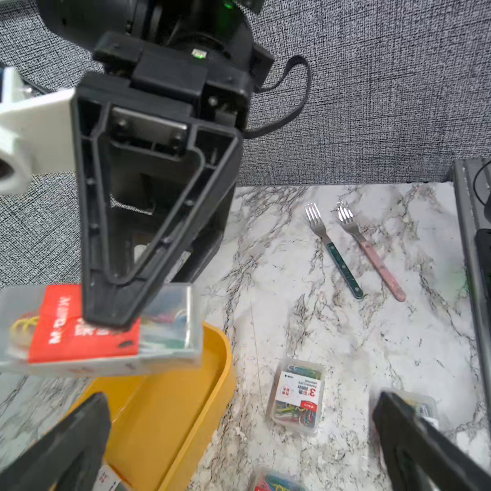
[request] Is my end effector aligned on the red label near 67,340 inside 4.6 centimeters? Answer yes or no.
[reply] no
